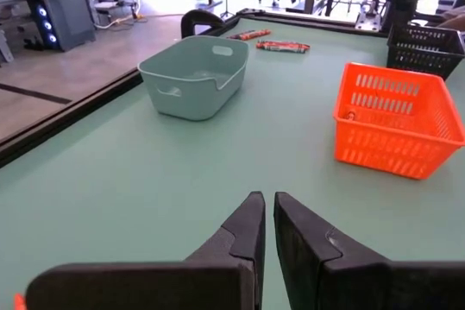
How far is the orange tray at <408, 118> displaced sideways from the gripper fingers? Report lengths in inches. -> Around 8.3 inches right.
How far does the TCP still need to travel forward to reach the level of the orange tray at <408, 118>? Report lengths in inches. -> Something like 10.7 inches.
